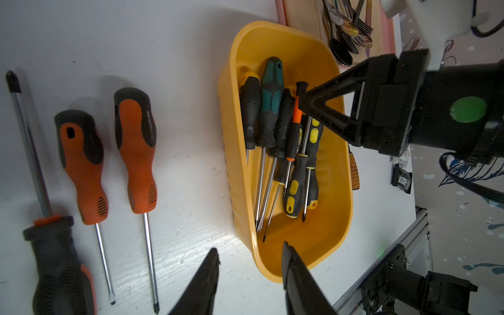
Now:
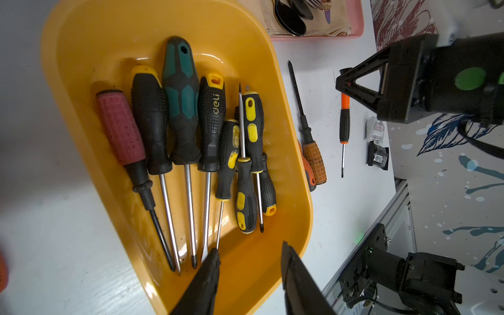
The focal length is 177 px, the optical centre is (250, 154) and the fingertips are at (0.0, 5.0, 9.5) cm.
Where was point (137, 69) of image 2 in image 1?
[249, 74]
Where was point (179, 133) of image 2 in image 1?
[265, 123]
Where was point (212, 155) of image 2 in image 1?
[282, 146]
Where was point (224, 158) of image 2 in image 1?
[289, 151]
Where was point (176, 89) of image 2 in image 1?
[270, 92]
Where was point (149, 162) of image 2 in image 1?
[243, 139]
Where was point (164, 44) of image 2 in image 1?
[266, 61]
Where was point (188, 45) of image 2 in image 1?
[281, 63]
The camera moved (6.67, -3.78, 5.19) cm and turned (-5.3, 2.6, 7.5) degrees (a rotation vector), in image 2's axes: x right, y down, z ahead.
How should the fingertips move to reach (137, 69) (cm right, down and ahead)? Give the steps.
Same point in image 1: (249, 74)
Lens distortion: small
Without the rotation = (249, 74) rotated by (5.3, -2.6, -7.5) degrees = (229, 55)
Parallax in x = 229 − 137 = 92 px
Pixels from centre = 229 − 250 = -21 px
Depth = (focal length × move right − pixels from centre × move ahead) / parallax = (177 × 6.67 − (-21) × 5.19) / 92 = (1180.59 − (-108.99)) / 92 = 1289.58 / 92 = 14.0 cm
Right of the camera ≈ -9.0 cm
Down from the camera ≈ -6.3 cm
Offset = (right, down, depth) − fingertips = (-9.0, -6.3, 14.0) − (0.0, 5.0, 9.5) = (-9.0, -11.3, 4.5) cm
If I closed now, would that point be between the fingertips? no
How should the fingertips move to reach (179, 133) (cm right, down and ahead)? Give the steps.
Same point in image 1: (265, 123)
Lens distortion: small
Without the rotation = (265, 123) rotated by (5.3, -2.6, -7.5) degrees = (252, 105)
Parallax in x = 252 − 179 = 73 px
Pixels from centre = 252 − 250 = 2 px
Depth = (focal length × move right − pixels from centre × move ahead) / parallax = (177 × 6.67 − 2 × 5.19) / 73 = (1180.59 − 10.38) / 73 = 1170.21 / 73 = 16.0 cm
Right of the camera = (x − centre x) × depth / focal length = (179 − 250) × 16.0 / 177 = -6.4 cm
Down from the camera = (y − centre y) × depth / focal length = (133 − 154) × 16.0 / 177 = -1.9 cm
Offset = (right, down, depth) − fingertips = (-6.4, -1.9, 16.0) − (0.0, 5.0, 9.5) = (-6.4, -6.9, 6.5) cm
If I closed now, would that point be between the fingertips? no
